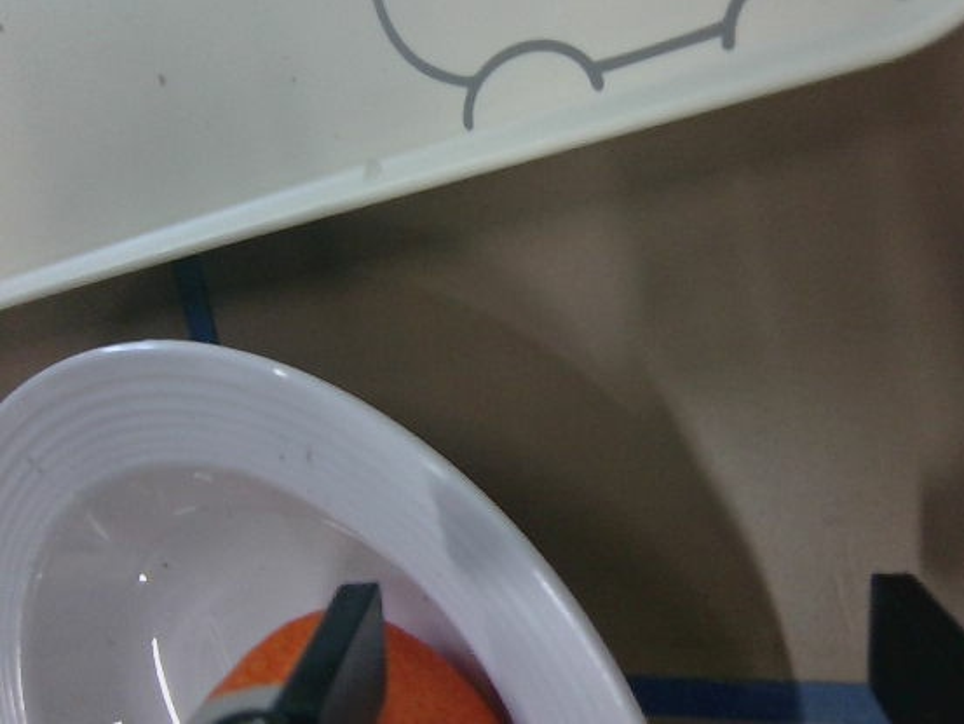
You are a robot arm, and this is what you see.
Operator: In this wrist-cam shot, should you move up or down to point straight at the orange at (427, 689)?
[A] up
[B] down
Robot: [B] down
Operator: How far are the gripper fingertips from the white round plate at (196, 489)?
[A] 4.3 in
[B] 3.1 in
Robot: [A] 4.3 in
Operator: The gripper needs to line up with the orange at (427, 689); what side-to-side move does that take?
[A] 1.5 in to the right
[B] 1.5 in to the left
Robot: [B] 1.5 in to the left
